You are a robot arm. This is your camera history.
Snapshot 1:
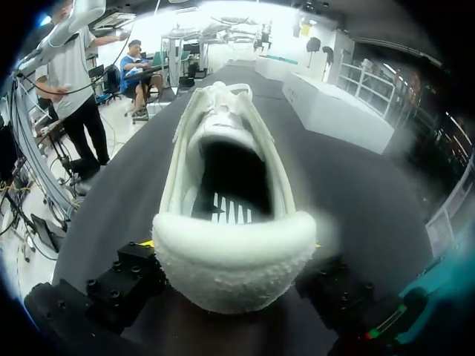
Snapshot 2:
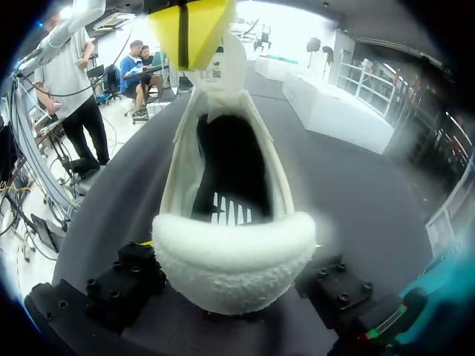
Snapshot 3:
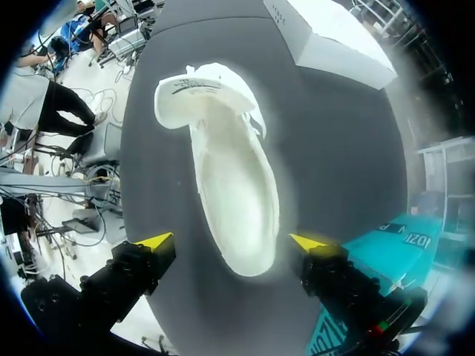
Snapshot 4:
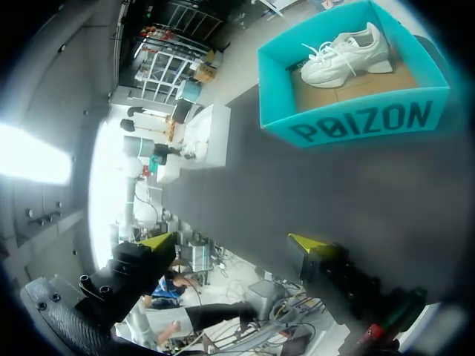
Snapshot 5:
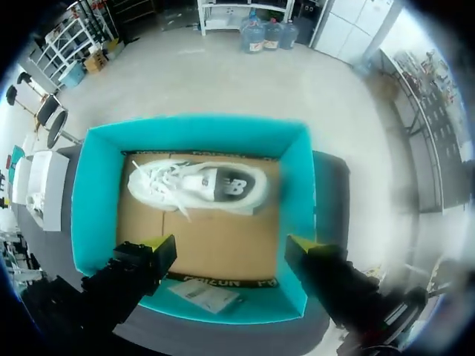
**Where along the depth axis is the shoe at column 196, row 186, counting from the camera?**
23.8cm

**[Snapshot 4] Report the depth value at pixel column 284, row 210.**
42.6cm

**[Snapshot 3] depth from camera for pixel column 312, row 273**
6.3cm

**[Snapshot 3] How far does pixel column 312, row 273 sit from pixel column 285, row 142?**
21.2cm

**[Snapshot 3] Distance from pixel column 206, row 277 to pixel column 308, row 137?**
29.8cm

